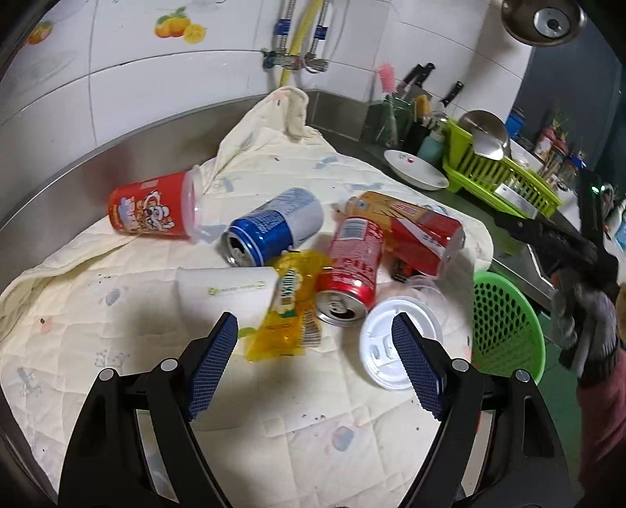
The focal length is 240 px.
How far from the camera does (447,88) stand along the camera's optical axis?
2.021 feet

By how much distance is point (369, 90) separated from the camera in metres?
0.604

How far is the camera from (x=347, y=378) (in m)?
0.201

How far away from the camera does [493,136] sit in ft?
1.439

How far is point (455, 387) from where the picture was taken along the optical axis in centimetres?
6.2

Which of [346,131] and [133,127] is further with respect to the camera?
[346,131]

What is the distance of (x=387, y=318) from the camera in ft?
0.746

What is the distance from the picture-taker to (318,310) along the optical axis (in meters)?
0.232

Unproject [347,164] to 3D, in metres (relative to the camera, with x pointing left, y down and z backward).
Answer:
(-0.072, -0.194, -0.503)

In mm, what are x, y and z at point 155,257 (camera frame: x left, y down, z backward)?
(190, 6, -243)

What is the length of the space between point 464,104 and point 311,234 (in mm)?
822

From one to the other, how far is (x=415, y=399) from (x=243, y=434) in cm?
16.4

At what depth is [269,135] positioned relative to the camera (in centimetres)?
48.2

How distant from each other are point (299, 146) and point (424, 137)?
417mm

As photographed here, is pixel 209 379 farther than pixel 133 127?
No

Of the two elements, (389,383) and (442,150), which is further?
(442,150)

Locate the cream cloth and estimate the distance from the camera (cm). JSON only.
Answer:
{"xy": [274, 410], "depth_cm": 16.8}

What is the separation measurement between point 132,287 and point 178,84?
0.306 m
